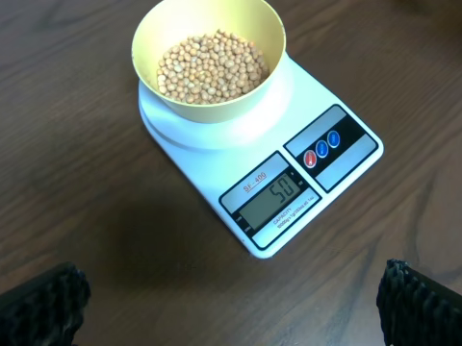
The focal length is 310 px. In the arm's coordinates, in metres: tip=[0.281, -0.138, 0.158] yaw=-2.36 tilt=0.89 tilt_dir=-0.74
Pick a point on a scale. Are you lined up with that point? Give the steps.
Scale: at (199, 164)
Spot straight below the gripper: (244, 303)
Offset right in the picture: about -0.037 m
Offset up in the picture: about 0.107 m
Picture right, in the arm's axes = (cos(yaw), sin(yaw)) = (cos(-2.36), sin(-2.36)) = (-0.710, -0.704)
Picture up, in the arm's axes = (-sin(yaw), cos(yaw)) = (0.704, -0.710)
Move = offset right * picture right + offset up * picture up = -0.037 * (-0.710, -0.704) + 0.107 * (0.704, -0.710) = (0.102, -0.050) m
New position = tip + move = (0.281, -0.138) + (0.102, -0.050) = (0.383, -0.188) m
Distance to move = sqrt(0.102^2 + (-0.050)^2) = 0.114 m
Lined up (within 0.02 m)? 0.114 >= 0.02, so no
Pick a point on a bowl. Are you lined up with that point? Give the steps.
Bowl: at (213, 110)
Spot straight below the gripper: (244, 303)
Offset right in the picture: about -0.022 m
Offset up in the picture: about 0.130 m
Picture right, in the arm's axes = (cos(yaw), sin(yaw)) = (cos(-2.36), sin(-2.36)) = (-0.710, -0.704)
Picture up, in the arm's axes = (-sin(yaw), cos(yaw)) = (0.704, -0.710)
Move = offset right * picture right + offset up * picture up = -0.022 * (-0.710, -0.704) + 0.130 * (0.704, -0.710) = (0.107, -0.077) m
New position = tip + move = (0.281, -0.138) + (0.107, -0.077) = (0.388, -0.215) m
Distance to move = sqrt(0.107^2 + (-0.077)^2) = 0.132 m
Lined up (within 0.02 m)? 0.132 >= 0.02, so no
